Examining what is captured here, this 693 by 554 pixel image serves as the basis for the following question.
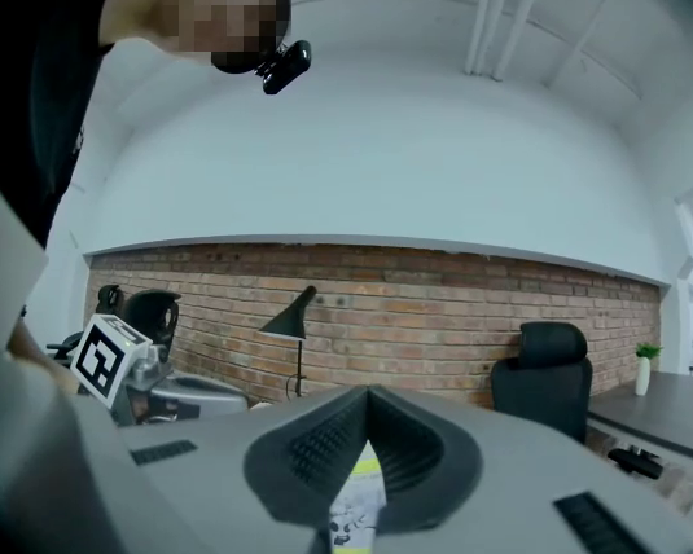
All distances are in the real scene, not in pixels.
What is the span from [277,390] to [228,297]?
482mm

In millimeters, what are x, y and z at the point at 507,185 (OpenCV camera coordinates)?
(658, -395, 620)

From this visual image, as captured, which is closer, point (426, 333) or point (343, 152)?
point (426, 333)

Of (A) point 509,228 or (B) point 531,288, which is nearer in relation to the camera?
(A) point 509,228

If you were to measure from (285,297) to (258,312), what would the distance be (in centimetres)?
14.7

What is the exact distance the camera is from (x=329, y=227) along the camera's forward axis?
2.279ft

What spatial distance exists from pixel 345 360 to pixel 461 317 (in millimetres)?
492

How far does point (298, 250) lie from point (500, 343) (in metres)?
0.948

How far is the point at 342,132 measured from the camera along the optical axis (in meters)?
0.788

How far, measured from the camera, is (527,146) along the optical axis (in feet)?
2.106

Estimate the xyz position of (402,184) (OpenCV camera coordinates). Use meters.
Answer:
(0.206, -0.356, 0.687)

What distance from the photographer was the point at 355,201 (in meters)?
0.700

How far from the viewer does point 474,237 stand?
1.976ft

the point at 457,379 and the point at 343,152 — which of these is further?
the point at 343,152

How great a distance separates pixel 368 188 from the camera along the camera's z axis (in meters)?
0.704

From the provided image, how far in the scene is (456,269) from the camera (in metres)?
0.724

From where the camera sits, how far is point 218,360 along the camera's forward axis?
2.633ft
